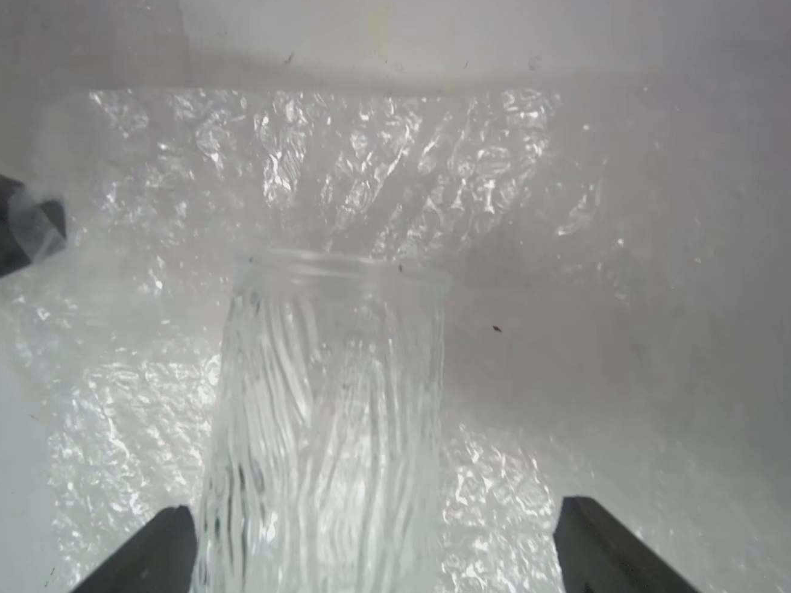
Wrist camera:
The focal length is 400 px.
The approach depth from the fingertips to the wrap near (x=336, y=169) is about 9.5cm.
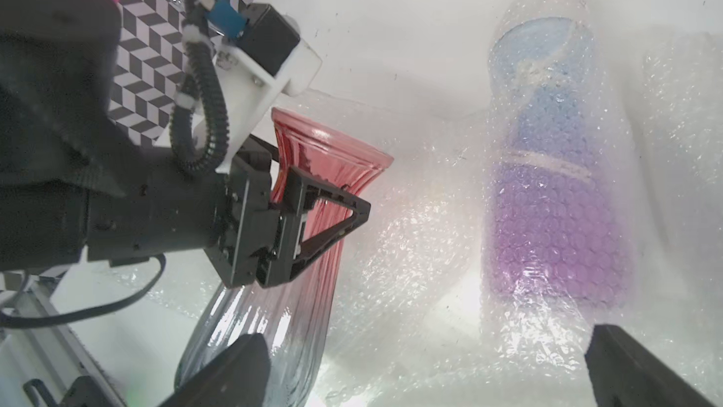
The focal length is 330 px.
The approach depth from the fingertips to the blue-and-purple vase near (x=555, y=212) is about 13.5cm.
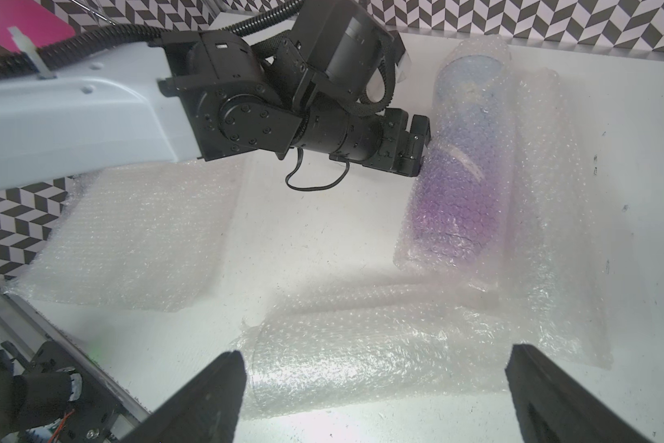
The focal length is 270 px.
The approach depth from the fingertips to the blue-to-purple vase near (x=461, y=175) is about 21.6cm.
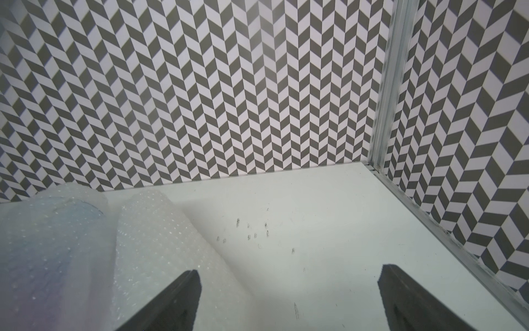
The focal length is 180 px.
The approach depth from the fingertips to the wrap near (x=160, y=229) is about 10.5cm.
